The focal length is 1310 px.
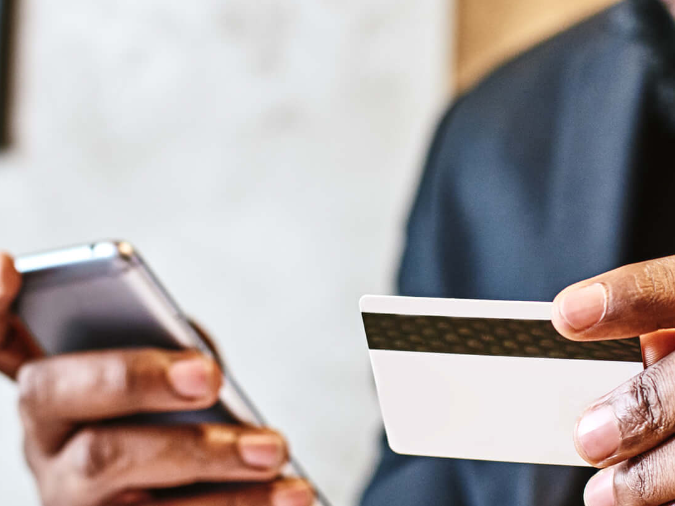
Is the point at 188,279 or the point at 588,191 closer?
the point at 588,191

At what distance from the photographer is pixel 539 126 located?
4.65ft

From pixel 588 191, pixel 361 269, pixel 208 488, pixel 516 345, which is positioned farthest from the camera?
pixel 361 269

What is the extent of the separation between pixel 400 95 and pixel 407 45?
7 cm

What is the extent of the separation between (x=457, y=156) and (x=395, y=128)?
41 cm

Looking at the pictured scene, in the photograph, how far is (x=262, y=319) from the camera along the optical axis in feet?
6.23

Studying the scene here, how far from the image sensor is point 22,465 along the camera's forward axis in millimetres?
1999

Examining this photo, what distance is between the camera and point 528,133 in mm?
1415

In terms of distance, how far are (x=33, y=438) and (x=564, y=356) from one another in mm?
584

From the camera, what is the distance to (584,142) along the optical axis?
4.33ft

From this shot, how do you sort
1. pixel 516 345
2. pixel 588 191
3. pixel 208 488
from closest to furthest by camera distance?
pixel 516 345, pixel 208 488, pixel 588 191

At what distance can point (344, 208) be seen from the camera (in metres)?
1.89

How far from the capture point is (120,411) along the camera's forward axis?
94cm

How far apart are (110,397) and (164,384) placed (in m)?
0.04

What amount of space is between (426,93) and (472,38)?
0.40ft

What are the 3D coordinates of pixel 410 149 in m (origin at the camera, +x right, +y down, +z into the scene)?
(0.11, -0.15, 1.87)

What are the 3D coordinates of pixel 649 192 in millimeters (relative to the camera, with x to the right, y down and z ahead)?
(321, -64, 1329)

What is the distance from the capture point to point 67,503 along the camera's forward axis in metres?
1.01

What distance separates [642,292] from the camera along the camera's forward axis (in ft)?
1.65

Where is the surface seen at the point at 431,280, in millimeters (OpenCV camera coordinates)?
(105, 30, 1453)

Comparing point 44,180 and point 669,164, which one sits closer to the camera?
point 669,164

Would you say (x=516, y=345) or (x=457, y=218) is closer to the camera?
(x=516, y=345)

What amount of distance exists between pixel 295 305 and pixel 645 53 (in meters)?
0.74
